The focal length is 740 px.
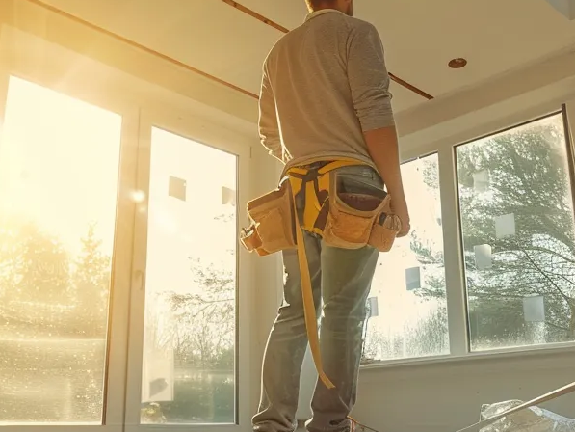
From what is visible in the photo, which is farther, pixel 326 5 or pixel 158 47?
pixel 158 47

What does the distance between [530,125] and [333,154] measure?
3.07m

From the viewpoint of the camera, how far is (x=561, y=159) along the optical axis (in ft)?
13.8

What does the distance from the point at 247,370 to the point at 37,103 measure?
6.57 ft

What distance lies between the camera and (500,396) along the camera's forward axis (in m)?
3.96

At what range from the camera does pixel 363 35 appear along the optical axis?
177 centimetres

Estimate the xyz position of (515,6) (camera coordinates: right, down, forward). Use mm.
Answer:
(1136, -1039, 3642)

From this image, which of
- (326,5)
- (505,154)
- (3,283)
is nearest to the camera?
(326,5)

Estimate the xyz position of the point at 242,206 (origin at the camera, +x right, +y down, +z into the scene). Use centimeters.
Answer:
(-29, -6, 498)

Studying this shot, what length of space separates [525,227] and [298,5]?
5.99 ft

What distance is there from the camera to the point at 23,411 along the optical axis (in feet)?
11.5

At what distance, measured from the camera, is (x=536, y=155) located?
434 centimetres

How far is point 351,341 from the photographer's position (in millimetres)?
1669

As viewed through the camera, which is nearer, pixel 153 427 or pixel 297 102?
pixel 297 102

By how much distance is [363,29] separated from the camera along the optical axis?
1.78 m

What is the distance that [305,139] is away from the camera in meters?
1.78

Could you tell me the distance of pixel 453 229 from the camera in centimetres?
456

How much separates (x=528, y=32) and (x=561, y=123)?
659 mm

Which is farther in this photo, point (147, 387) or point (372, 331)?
point (372, 331)

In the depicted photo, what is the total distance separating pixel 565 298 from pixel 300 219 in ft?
8.96

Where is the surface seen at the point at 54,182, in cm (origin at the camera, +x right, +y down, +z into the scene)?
(-121, -18, 390)

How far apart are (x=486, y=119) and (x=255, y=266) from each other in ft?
5.75

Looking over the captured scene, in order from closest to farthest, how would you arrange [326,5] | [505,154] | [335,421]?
[335,421]
[326,5]
[505,154]
